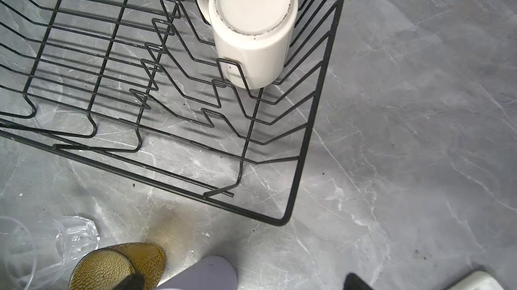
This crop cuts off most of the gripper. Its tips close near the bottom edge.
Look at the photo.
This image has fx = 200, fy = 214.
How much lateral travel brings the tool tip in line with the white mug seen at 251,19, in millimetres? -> right: 13
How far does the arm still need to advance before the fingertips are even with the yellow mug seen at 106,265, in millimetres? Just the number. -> 76
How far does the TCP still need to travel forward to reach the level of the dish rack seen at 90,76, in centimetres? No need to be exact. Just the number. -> 28
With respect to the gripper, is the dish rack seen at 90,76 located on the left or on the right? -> left
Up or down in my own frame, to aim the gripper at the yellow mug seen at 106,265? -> down
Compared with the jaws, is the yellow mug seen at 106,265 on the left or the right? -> left
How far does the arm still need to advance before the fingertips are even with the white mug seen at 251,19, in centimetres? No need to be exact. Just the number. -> 15
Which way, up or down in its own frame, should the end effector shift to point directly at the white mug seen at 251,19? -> up
